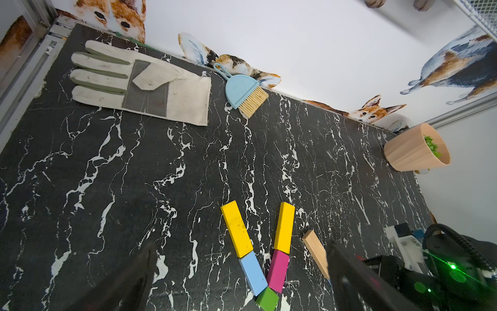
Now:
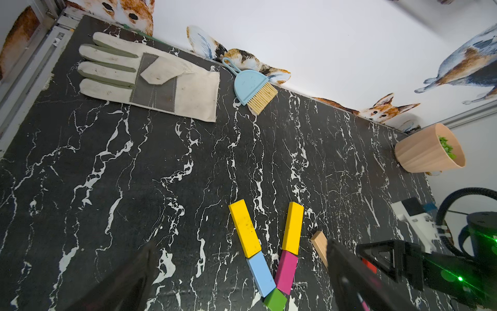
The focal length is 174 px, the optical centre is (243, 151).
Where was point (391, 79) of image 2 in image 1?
[377, 82]
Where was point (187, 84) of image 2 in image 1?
[179, 90]
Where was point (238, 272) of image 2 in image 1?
[230, 272]
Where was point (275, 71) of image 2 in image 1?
[265, 75]
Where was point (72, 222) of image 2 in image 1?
[64, 227]
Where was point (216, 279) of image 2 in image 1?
[209, 280]
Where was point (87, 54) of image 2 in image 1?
[79, 62]
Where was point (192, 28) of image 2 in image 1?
[183, 35]
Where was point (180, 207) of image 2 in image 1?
[172, 210]
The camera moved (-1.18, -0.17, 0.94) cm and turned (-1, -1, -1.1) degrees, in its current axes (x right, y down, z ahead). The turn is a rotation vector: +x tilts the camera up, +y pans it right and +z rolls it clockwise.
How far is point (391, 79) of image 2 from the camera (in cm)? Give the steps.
Same point in image 1: (377, 82)
Lens distortion: small
Corrected for the turn = (377, 82) rotated by (1, 1, 1.1) degrees = (384, 80)
Parallax in x = 384 − 391 = -7 px, too small to triangulate
Depth ≈ 49.4 cm
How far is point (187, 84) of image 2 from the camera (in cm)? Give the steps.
Same point in image 1: (179, 90)
Lens distortion: small
Corrected for the turn = (179, 90) rotated by (1, 1, 1.1) degrees = (183, 86)
Parallax in x = 183 − 187 = -4 px, too small to triangulate
Depth ≈ 37.4 cm
